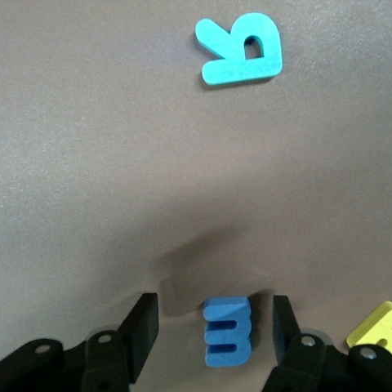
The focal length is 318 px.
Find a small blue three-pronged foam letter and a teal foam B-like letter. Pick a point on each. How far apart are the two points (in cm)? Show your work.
Small blue three-pronged foam letter: pixel (228, 332), depth ≈ 16.1 cm
Teal foam B-like letter: pixel (242, 48), depth ≈ 13.1 cm
Offset in the image plane ≈ 13.0 cm
Depth offset = 16.1 − 13.1 = 3.0 cm
Straight-line distance = √(offset in the image plane² + depth offset²) = √(13.0² + 3.0²) = 13.3 cm
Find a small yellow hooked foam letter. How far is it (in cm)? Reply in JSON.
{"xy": [375, 328], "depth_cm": 16.6}
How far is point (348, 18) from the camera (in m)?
0.138
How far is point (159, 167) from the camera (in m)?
0.147
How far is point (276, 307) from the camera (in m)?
0.143
